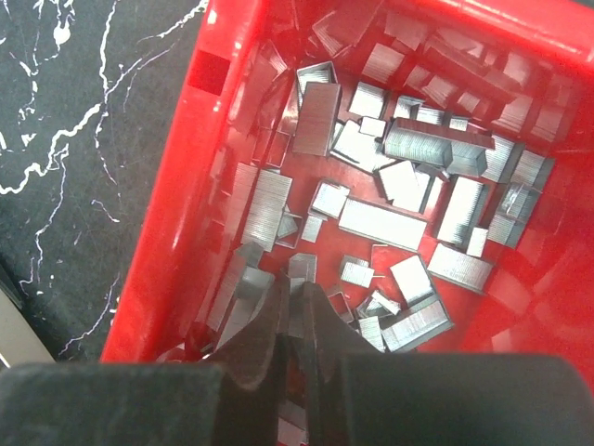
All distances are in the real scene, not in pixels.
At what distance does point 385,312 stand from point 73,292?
12.8 cm

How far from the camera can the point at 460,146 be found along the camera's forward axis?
0.14 meters

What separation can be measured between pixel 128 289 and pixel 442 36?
85 millimetres

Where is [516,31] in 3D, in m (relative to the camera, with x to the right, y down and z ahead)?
(0.041, -0.035, 0.073)

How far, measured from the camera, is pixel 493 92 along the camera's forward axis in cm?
10.9

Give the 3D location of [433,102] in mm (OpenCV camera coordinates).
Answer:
(48, -42, 140)

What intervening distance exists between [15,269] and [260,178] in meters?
0.11

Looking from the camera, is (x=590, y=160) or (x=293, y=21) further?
(x=590, y=160)

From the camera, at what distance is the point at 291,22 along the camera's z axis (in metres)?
0.10

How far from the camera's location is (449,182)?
15.0cm

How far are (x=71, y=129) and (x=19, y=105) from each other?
0.02 meters

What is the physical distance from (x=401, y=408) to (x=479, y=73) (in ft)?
0.30

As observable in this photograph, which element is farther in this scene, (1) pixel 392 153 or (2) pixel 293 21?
(1) pixel 392 153

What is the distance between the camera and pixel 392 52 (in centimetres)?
10.8

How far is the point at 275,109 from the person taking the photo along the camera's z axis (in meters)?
0.14

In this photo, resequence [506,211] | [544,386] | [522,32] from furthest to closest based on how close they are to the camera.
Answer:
[506,211] → [522,32] → [544,386]

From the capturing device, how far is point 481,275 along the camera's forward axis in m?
0.15

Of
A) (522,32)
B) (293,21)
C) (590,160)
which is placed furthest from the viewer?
(590,160)

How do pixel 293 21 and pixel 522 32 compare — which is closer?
pixel 522 32

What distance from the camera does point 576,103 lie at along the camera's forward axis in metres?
0.09

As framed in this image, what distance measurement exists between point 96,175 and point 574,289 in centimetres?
16.9

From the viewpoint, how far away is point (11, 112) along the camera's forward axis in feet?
0.52

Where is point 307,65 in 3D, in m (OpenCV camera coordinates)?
(0.004, -0.054, 0.140)
